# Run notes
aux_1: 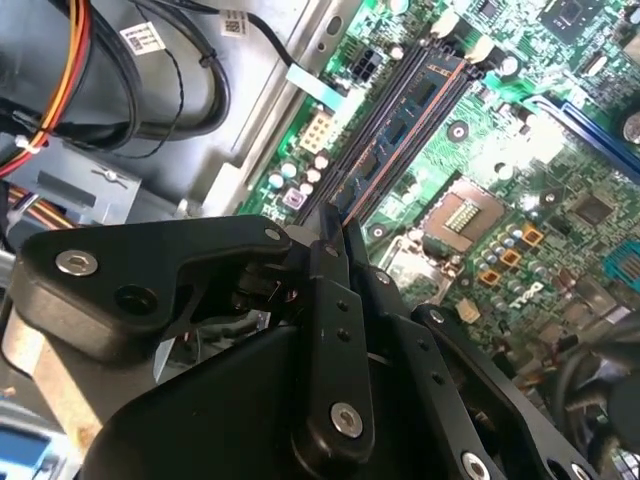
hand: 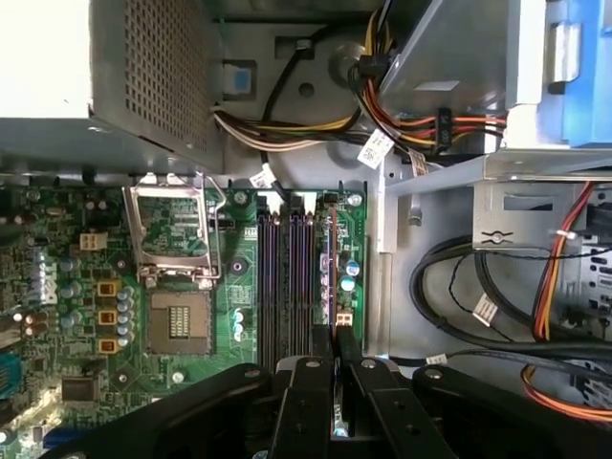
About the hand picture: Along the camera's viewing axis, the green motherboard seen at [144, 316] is 0.243 metres out.
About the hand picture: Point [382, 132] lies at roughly 0.199 metres from the camera.
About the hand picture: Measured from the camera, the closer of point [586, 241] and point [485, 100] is point [485, 100].
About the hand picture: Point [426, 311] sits 0.249 metres from the camera.
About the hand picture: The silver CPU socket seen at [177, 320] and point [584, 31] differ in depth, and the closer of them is point [584, 31].
